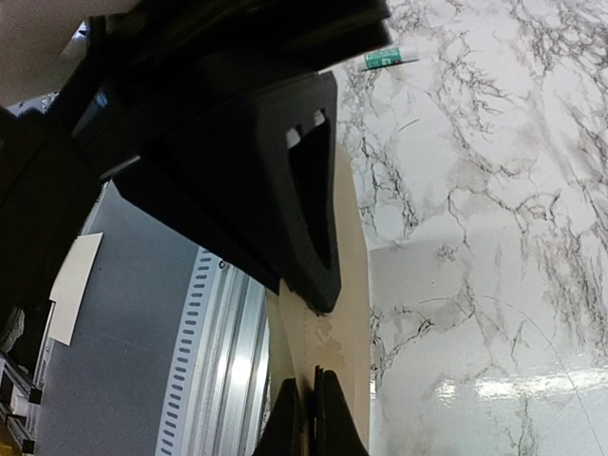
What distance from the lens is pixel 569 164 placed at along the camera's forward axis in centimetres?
21.3

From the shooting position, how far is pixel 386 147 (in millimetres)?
319

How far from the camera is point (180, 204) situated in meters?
0.080

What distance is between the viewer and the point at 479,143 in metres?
0.269

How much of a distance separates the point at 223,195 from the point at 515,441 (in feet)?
0.762

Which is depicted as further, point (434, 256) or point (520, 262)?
point (434, 256)

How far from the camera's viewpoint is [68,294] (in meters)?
0.516

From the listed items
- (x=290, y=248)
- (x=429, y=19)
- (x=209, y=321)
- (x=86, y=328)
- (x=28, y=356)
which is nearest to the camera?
(x=290, y=248)

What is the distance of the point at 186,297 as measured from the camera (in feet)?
1.174

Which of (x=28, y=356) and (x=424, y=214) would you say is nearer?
(x=424, y=214)

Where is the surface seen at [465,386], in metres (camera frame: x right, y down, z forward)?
(0.116, 0.110, 0.188)

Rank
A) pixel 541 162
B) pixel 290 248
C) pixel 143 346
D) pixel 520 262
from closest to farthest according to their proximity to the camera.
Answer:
pixel 290 248 → pixel 520 262 → pixel 541 162 → pixel 143 346

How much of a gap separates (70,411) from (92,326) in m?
0.149

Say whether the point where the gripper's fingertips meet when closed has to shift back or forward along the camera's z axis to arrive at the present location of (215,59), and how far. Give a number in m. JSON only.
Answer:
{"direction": "back", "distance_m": 0.032}

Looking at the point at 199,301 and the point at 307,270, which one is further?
the point at 199,301

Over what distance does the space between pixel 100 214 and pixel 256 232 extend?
64.5cm

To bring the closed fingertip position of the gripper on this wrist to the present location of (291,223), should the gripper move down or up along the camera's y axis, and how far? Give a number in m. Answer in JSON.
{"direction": "up", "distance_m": 0.052}

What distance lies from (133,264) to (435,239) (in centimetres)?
40.8

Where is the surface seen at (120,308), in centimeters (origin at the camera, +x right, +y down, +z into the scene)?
(-25.2, 11.7, 41.4)

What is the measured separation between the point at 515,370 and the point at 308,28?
0.231m

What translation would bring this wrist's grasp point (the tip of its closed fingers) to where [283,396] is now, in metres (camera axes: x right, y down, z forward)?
(-0.005, -0.006, -0.013)

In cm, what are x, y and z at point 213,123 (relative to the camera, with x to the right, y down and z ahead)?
(-1.7, -2.2, 6.5)

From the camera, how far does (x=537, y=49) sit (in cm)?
28.0

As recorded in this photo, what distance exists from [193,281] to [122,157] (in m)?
0.314

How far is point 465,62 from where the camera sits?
32.4 centimetres

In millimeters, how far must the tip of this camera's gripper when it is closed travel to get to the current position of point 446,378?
156

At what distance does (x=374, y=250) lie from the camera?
27.3 centimetres
